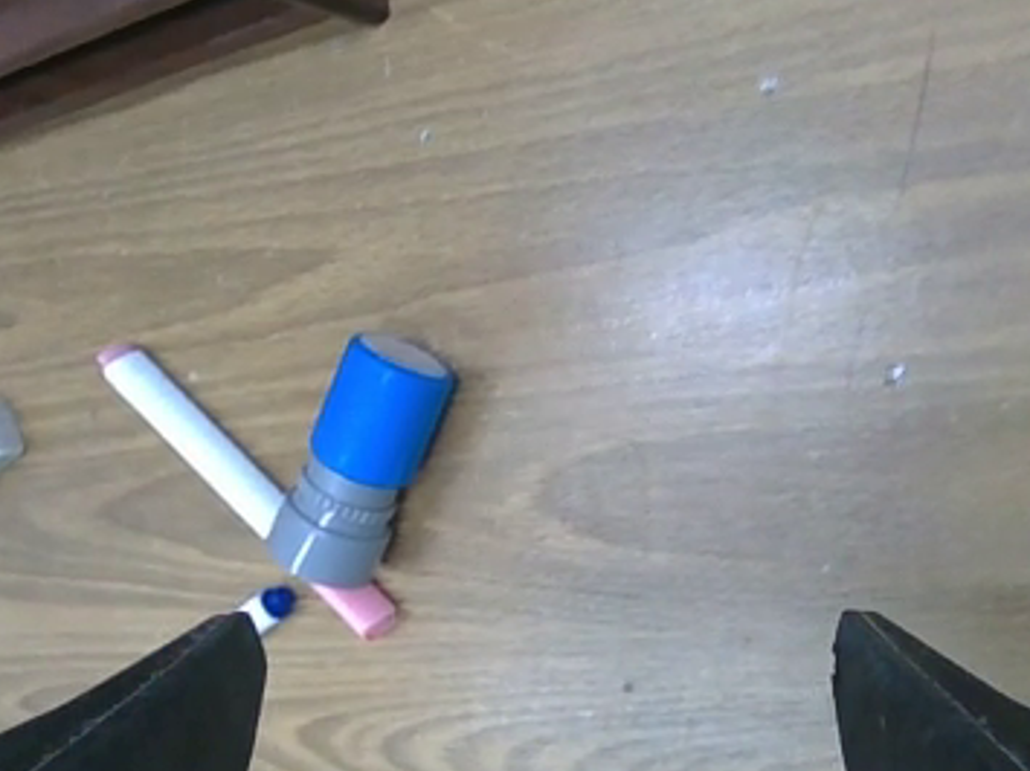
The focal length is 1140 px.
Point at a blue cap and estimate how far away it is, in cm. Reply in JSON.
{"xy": [390, 389], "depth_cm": 27.2}
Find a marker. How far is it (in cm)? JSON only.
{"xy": [137, 381], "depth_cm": 33.4}
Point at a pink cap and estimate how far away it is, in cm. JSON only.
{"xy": [364, 607], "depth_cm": 30.1}
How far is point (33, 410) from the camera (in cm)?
37.1
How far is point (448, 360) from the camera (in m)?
0.293
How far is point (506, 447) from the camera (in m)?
0.288
